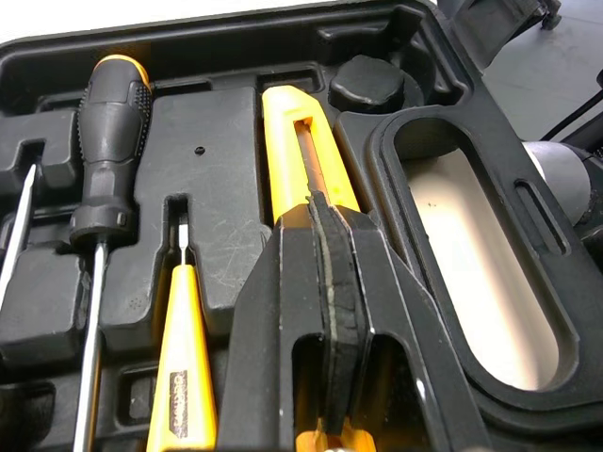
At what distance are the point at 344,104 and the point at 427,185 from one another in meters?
0.048

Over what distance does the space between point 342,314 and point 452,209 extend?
0.304 feet

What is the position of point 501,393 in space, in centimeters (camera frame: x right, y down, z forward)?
(4.6, 3.9, 8.4)

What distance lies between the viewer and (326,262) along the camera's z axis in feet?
0.217

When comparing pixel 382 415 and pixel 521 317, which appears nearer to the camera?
pixel 382 415

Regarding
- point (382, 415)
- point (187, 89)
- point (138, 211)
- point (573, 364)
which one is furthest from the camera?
point (187, 89)

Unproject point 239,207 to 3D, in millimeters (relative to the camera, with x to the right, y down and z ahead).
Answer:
(-20, -6, 116)

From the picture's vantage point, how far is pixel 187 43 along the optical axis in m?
0.159

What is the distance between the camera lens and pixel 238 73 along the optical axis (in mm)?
170

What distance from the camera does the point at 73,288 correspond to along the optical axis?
0.337 feet

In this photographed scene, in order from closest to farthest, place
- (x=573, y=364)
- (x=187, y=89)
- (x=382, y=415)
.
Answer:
1. (x=382, y=415)
2. (x=573, y=364)
3. (x=187, y=89)

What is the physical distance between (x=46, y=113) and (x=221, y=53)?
7.5cm

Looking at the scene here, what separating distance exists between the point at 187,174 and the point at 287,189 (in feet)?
0.125

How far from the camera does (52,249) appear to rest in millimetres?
111

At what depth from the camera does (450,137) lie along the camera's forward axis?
13.7 cm

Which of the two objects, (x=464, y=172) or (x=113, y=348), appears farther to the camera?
(x=464, y=172)

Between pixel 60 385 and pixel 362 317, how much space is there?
0.090 metres

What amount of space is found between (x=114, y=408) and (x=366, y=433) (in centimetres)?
7.1

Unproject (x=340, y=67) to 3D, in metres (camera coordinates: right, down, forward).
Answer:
(0.017, -0.068, 0.159)

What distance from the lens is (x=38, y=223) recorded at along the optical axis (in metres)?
0.136

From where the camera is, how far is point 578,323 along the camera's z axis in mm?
99

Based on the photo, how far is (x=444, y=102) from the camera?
0.150m
